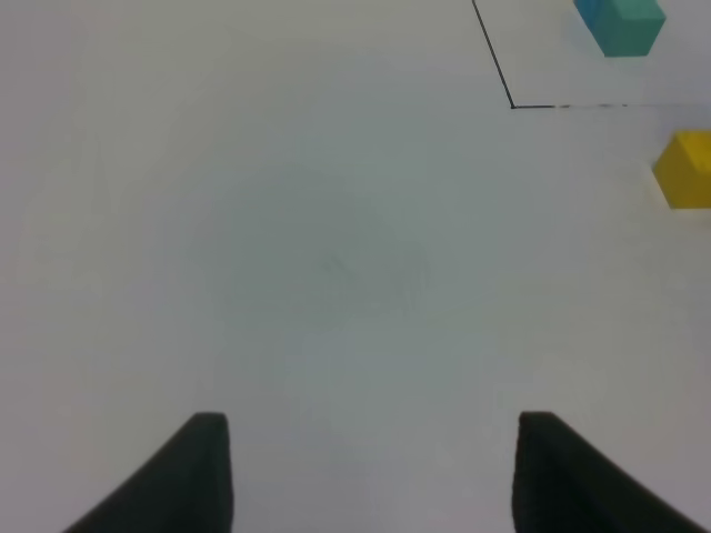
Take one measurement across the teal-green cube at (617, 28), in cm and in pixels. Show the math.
True span ~ 5.7 cm
Edges: (592, 28), (660, 28)
Span in the image = 660 - 592 = 68 px
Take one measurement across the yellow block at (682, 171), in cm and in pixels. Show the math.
True span ~ 5.3 cm
Edges: (682, 131), (682, 208)
Span in the image = 208 - 131 = 77 px
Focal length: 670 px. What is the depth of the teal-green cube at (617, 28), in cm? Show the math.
Distance from the camera = focal length * true span / span in the image = 670 * 5.7 / 68 = 56.2 cm
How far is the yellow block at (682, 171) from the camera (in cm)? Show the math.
Distance from the camera = focal length * true span / span in the image = 670 * 5.3 / 77 = 46.1 cm
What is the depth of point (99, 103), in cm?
51.5
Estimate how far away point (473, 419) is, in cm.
37.3
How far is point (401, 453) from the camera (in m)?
0.358
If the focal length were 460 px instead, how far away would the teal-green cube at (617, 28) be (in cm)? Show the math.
Distance from the camera = focal length * true span / span in the image = 460 * 5.7 / 68 = 38.6 cm
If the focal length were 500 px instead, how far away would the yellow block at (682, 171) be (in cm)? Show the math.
Distance from the camera = focal length * true span / span in the image = 500 * 5.3 / 77 = 34.4 cm
